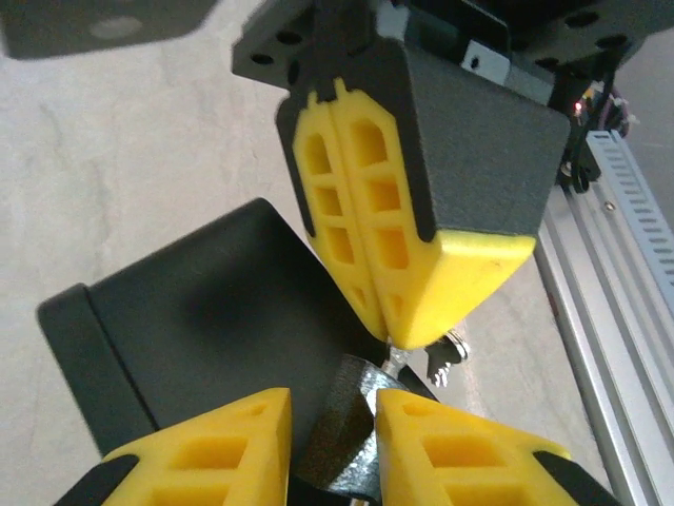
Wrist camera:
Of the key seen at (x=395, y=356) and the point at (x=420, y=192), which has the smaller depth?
point at (x=420, y=192)
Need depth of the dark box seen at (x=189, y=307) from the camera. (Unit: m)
0.127
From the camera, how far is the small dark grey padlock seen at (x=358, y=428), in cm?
9.8
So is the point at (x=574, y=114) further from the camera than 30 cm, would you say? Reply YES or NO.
YES.
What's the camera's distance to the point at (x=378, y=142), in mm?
92
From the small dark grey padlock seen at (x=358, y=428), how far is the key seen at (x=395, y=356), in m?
0.021
